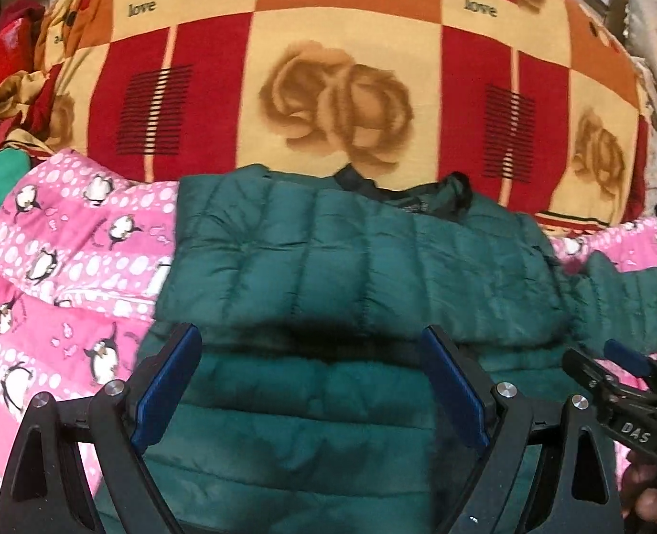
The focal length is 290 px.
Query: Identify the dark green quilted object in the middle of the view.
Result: It is a puffer jacket.
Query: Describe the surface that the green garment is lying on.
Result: Pink penguin-print fabric
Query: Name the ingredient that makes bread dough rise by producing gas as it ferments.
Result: Yeast
Query: Quick one: pixel (541,154) or pixel (342,200), which is farther out from the camera?
Result: Pixel (541,154)
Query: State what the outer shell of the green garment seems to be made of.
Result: Quilted, padded synthetic fabric
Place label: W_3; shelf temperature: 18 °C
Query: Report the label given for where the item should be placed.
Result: The place label is W_3.
Query: What depth does the camera see the rose blanket at (338,83) at?
Result: ~32 cm
Query: Depth reading at pixel (278,166)?
Result: ~35 cm
Query: What distance is pixel (392,484) from the camera at?
Result: ~14 cm
